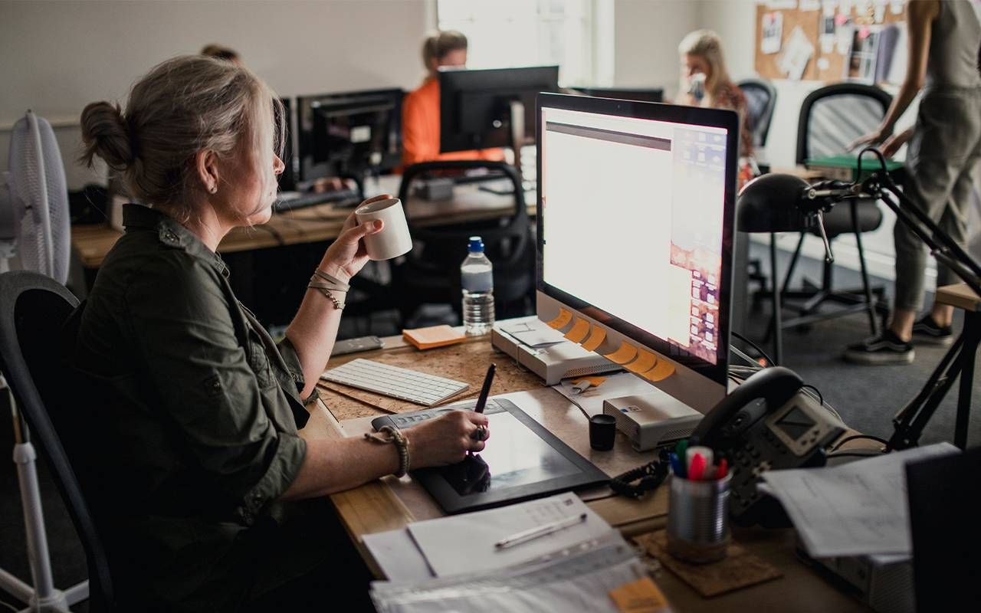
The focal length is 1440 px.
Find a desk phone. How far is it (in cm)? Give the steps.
Location: (766, 437)
Endpoints: (735, 522), (792, 371)
Span in the image = √((792 - 735)² + (522 - 371)²) = 161 px
Physical span ≈ 21.8 cm
Distance = focal length × physical span / span in the image = 1440 × 21.8 / 161 = 195.0 cm
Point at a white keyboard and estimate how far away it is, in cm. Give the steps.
Location: (395, 381)
Endpoints: (319, 375), (469, 385)
Span in the image = √((469 - 319)² + (385 - 375)²) = 150 px
Physical span ≈ 26.0 cm
Distance = focal length × physical span / span in the image = 1440 × 26.0 / 150 = 249.6 cm
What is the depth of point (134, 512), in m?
2.068
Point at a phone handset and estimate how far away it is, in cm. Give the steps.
Location: (748, 405)
Endpoints: (697, 440), (795, 373)
Span in the image = √((795 - 697)² + (440 - 373)²) = 119 px
Physical span ≈ 16.3 cm
Distance = focal length × physical span / span in the image = 1440 × 16.3 / 119 = 197.2 cm
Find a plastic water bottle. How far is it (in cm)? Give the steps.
Location: (477, 290)
Endpoints: (476, 237), (478, 336)
Span in the image = √((478 - 476)² + (336 - 237)²) = 99 px
Physical span ≈ 20.0 cm
Distance = focal length × physical span / span in the image = 1440 × 20.0 / 99 = 290.9 cm
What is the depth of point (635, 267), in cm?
222.9
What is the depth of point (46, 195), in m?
2.814
